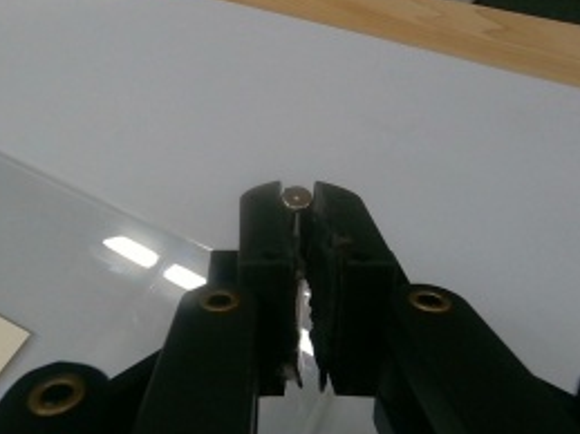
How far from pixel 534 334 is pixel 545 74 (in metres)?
0.16

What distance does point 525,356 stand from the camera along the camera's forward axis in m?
0.15

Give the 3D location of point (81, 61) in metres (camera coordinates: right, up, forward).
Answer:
(-0.109, 0.082, 0.244)

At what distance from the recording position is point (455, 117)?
0.21 m

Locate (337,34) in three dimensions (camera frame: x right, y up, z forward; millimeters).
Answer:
(24, 94, 252)

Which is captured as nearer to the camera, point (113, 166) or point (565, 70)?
point (113, 166)

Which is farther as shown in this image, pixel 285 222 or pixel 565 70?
pixel 565 70

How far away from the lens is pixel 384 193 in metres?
0.18

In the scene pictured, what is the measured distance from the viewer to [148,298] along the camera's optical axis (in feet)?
0.52

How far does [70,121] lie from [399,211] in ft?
0.49

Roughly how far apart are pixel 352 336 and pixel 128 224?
12.1 cm

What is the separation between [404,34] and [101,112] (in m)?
0.18

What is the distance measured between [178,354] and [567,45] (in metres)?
0.29

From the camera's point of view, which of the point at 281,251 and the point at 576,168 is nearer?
the point at 281,251

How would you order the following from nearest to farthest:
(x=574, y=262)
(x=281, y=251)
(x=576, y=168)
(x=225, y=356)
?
(x=225, y=356) < (x=281, y=251) < (x=574, y=262) < (x=576, y=168)

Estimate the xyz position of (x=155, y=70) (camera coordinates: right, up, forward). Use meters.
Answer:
(-0.067, 0.073, 0.236)

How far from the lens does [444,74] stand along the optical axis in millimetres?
229

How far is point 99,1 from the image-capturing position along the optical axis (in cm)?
28.3

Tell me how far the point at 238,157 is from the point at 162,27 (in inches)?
4.48

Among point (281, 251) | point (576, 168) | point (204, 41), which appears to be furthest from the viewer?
point (204, 41)

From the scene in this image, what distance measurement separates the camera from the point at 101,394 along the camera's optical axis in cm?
5.8

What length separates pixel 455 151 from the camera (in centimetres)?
19.8

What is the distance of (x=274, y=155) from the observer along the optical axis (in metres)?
0.20
